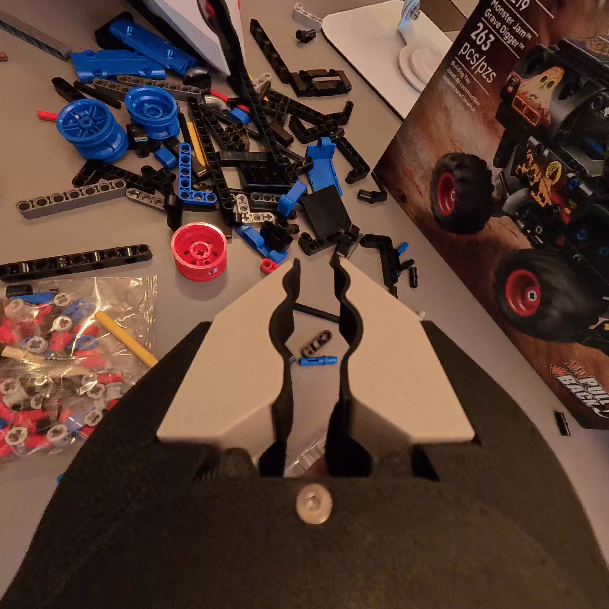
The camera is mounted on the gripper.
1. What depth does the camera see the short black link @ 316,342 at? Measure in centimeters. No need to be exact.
20 cm
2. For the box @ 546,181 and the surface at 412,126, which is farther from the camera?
the surface at 412,126
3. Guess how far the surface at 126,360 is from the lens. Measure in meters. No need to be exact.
0.17 m
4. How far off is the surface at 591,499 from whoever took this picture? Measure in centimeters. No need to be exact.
21 cm
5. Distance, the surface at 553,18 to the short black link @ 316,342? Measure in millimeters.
198 mm
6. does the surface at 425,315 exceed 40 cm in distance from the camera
no
